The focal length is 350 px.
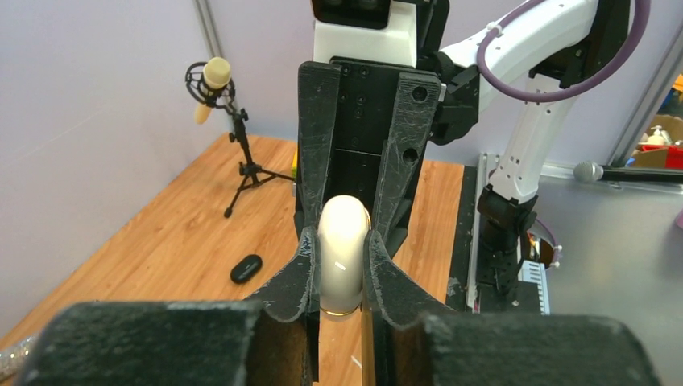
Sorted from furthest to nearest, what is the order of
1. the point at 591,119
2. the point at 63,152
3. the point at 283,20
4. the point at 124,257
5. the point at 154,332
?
the point at 283,20
the point at 591,119
the point at 124,257
the point at 63,152
the point at 154,332

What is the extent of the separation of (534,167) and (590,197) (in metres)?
0.356

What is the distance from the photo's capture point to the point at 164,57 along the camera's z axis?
2.638 feet

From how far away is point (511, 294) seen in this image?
1.938ft

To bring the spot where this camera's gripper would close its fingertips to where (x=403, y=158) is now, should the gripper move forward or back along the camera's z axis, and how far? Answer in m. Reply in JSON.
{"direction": "forward", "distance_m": 0.036}

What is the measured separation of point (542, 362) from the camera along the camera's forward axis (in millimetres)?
32

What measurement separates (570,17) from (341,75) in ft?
1.024

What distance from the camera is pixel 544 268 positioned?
631mm

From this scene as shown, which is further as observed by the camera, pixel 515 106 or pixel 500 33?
pixel 515 106

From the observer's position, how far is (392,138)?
18.1 cm

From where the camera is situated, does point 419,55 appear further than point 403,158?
Yes

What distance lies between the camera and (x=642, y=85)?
689 mm

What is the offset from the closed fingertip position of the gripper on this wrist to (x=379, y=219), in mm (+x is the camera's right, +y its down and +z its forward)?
(17, -6, 24)

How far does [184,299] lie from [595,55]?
710 millimetres

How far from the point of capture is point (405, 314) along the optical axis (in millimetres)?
67

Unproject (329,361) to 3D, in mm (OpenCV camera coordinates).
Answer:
(-27, 252, 527)

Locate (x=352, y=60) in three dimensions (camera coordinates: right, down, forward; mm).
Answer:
(3, -74, 190)

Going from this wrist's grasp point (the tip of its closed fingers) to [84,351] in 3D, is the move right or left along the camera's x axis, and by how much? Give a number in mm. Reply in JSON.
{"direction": "left", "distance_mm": 23}

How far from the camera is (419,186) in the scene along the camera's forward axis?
82.4cm

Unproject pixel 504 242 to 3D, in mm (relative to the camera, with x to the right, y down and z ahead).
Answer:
(285, 84, 631)

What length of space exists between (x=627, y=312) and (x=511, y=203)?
261mm

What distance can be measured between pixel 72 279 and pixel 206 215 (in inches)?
10.70

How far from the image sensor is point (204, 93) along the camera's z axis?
0.692 metres

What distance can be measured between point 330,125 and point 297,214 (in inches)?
2.32

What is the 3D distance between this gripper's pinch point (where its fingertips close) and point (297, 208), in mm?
67

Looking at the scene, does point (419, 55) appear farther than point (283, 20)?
No

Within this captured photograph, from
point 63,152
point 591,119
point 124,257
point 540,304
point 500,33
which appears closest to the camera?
point 500,33
